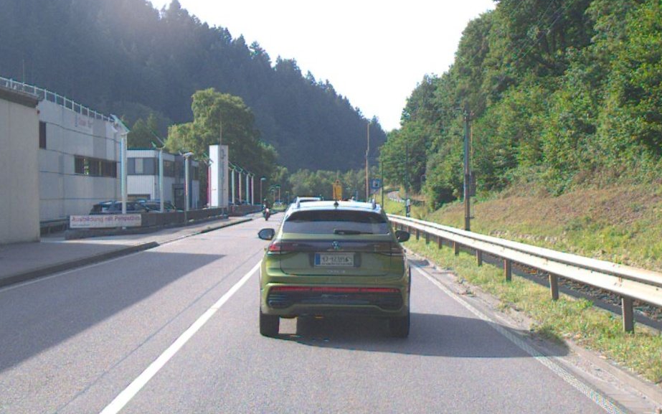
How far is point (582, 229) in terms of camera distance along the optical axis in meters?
47.6

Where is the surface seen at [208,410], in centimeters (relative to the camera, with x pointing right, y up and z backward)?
(-90, -142, -849)

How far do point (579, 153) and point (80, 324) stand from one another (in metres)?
54.5

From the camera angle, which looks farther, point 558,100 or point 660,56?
point 558,100

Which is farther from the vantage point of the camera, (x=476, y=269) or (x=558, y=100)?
(x=558, y=100)

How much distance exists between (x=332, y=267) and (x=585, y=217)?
37850 millimetres

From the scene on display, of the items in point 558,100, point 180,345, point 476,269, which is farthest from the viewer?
point 558,100

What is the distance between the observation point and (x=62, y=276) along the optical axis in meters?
22.7

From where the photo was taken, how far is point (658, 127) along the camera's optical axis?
45221 mm

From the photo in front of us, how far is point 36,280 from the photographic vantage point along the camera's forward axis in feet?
70.2

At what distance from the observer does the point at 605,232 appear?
1712 inches

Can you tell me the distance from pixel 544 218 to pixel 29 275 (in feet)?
135

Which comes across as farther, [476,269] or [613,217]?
[613,217]

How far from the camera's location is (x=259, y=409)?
28.1 ft

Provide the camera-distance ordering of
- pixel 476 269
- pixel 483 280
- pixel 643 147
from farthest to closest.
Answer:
pixel 643 147 → pixel 476 269 → pixel 483 280

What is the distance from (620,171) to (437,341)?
44.9 meters

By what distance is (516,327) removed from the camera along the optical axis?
1461 centimetres

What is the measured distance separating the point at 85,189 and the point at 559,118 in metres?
31.4

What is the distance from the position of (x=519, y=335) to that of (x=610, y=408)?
4.94m

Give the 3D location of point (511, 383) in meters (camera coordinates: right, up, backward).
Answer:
(1.54, -1.43, -9.87)

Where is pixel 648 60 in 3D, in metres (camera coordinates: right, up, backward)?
(12.52, 5.50, -45.44)

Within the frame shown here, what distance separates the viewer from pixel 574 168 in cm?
6825

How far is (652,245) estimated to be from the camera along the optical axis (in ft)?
128
